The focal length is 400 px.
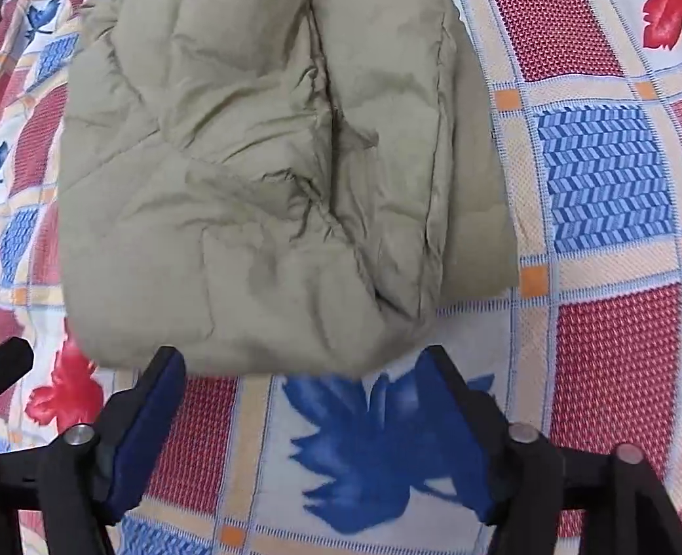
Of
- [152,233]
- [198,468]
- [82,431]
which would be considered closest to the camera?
[82,431]

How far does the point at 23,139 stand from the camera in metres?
0.39

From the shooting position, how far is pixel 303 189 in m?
0.18

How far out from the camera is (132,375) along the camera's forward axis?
28.7cm

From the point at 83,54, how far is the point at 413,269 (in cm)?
28.9

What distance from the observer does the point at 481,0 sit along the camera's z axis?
0.855 ft

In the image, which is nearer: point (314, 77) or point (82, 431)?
point (82, 431)

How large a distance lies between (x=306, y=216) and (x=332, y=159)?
30 mm

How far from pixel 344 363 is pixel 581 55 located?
282 mm

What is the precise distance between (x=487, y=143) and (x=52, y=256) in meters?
0.41

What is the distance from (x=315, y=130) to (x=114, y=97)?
13.8 centimetres

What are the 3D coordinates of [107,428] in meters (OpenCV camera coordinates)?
(-0.051, 0.035, 0.074)

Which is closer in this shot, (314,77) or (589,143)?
(314,77)

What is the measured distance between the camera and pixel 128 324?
0.18 metres

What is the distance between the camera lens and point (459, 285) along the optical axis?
0.673 feet

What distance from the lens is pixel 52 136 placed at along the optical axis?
14.86 inches

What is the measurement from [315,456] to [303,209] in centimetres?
15.5

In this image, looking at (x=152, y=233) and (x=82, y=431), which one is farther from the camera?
(x=152, y=233)

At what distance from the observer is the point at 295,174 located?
0.17 m

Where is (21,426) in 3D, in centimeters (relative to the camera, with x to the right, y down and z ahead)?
(-33.9, 17.2, 31.4)

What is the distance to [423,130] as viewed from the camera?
162mm

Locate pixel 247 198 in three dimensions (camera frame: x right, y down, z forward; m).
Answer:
(-0.043, -0.037, 0.181)

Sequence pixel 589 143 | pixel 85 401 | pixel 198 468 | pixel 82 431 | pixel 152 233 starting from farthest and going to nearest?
1. pixel 85 401
2. pixel 198 468
3. pixel 589 143
4. pixel 152 233
5. pixel 82 431
